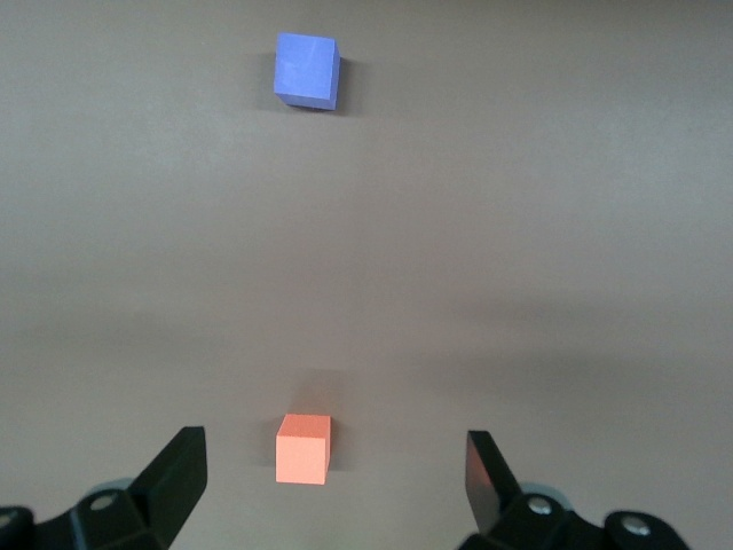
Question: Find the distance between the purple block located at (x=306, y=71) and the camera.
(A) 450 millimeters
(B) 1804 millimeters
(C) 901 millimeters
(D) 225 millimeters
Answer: A

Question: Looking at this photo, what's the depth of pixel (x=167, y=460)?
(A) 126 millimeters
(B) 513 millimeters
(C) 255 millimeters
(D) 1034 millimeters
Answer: A

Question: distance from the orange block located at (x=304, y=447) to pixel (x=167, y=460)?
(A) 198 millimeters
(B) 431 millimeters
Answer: B

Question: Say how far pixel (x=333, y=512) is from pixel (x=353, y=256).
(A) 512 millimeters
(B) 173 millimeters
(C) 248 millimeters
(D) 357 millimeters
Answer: D

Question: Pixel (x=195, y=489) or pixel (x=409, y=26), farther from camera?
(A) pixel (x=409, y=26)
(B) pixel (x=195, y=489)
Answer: A

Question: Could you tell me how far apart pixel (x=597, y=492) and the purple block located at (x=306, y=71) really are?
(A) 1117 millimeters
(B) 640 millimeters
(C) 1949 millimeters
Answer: B

